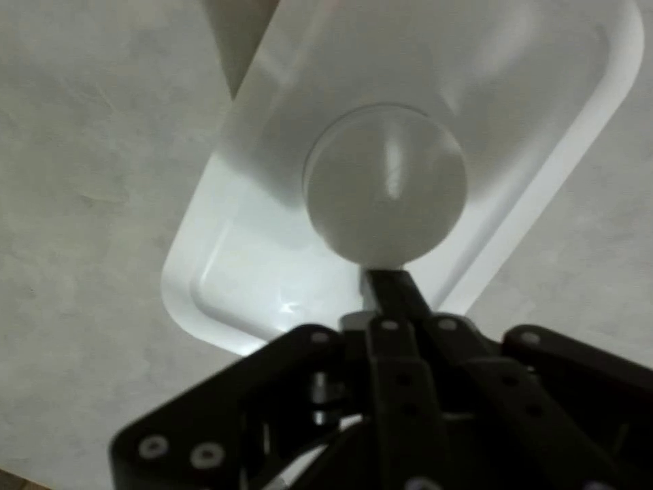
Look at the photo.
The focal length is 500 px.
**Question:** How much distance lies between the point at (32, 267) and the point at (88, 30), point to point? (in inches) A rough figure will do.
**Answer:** Best guess: 7 inches.

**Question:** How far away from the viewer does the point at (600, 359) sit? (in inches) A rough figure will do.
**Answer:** That's 5 inches.

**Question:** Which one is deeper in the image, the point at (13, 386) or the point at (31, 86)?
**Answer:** I'd go with the point at (13, 386).

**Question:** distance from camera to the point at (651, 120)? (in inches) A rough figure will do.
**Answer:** I'd estimate 13 inches.

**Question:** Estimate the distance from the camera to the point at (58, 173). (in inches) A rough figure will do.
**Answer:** The point at (58, 173) sits about 14 inches away.

